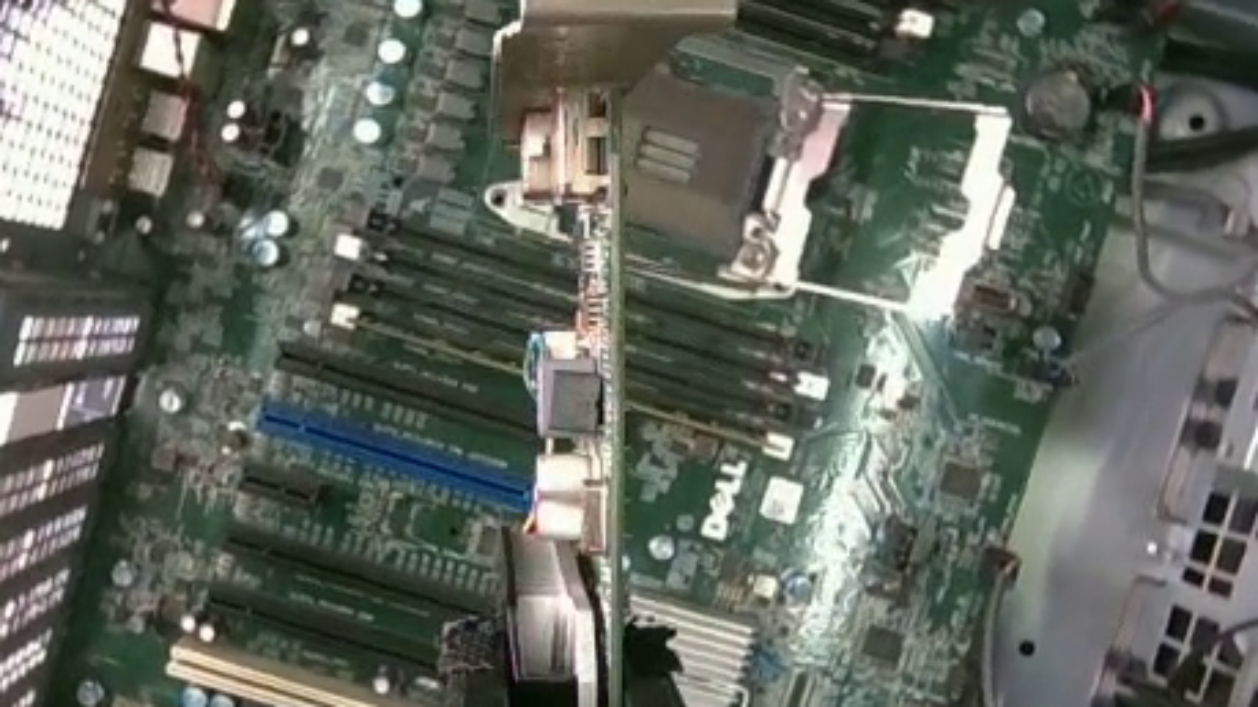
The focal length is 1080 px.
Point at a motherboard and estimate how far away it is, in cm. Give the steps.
Location: (840, 398)
Opposite edges: (117, 219), (1032, 458)
Size in pixels = √((1032 - 117)² + (458 - 219)²) = 946 px
True size ≈ 30.1 cm
Depth = focal length · true size / size in pixels = 1080 · 30.1 / 946 = 34.4 cm
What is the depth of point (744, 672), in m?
0.35
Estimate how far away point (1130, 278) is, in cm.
35.1
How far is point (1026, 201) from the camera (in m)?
0.34
